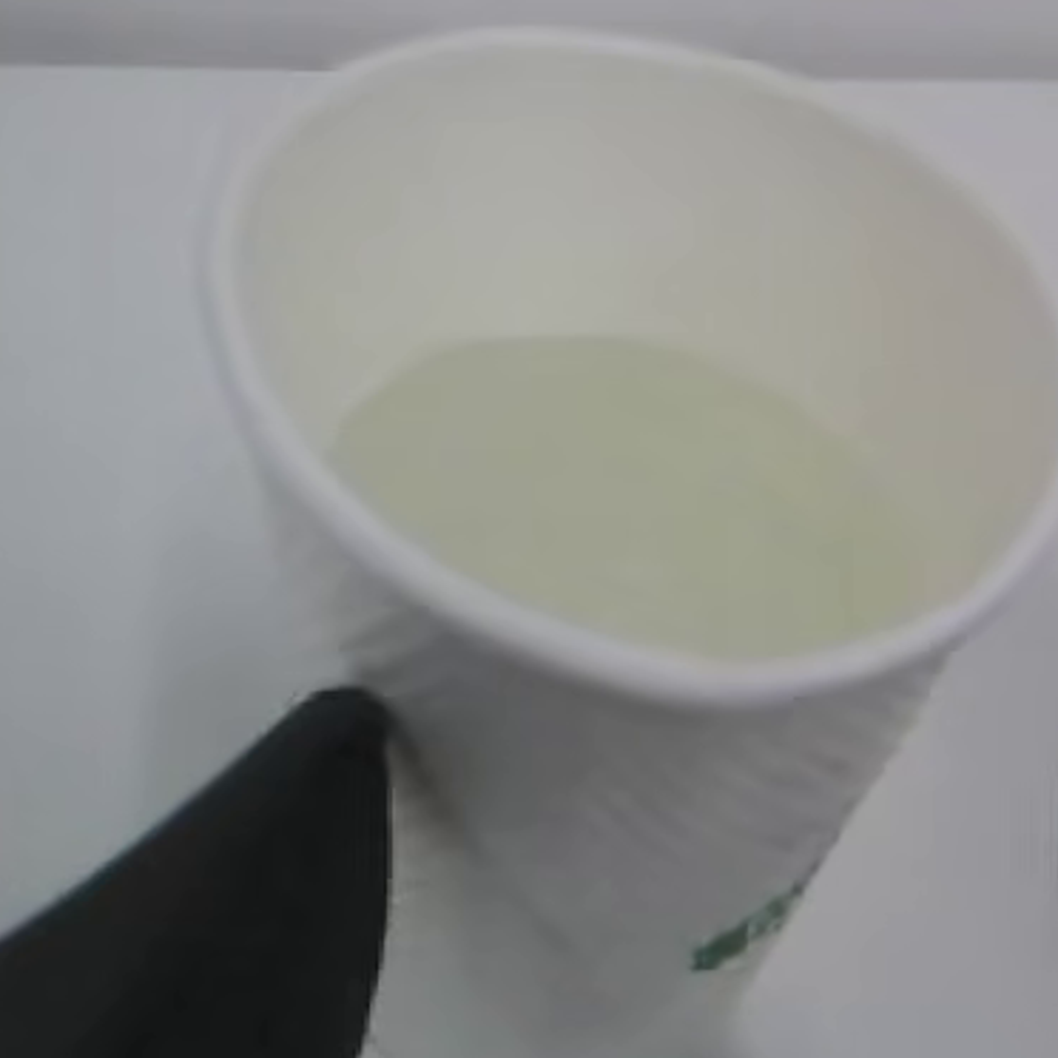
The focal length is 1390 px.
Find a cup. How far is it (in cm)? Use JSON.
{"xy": [618, 817], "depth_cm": 10.8}
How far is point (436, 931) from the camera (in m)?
0.134
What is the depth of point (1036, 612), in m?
0.252
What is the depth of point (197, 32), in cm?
37.4
